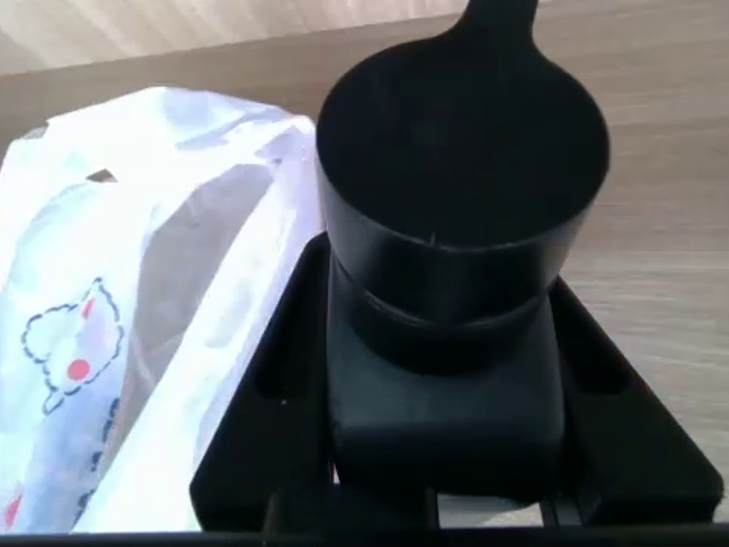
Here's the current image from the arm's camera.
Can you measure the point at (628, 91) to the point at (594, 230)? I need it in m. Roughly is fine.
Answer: Approximately 0.10m.
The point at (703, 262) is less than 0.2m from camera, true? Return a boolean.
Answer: False
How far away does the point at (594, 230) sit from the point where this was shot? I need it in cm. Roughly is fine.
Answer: Approximately 33cm.
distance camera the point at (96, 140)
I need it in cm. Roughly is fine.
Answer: Approximately 30cm.
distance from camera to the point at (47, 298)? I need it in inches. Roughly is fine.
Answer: Approximately 13in.
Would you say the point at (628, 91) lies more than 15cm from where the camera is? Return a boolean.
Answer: True
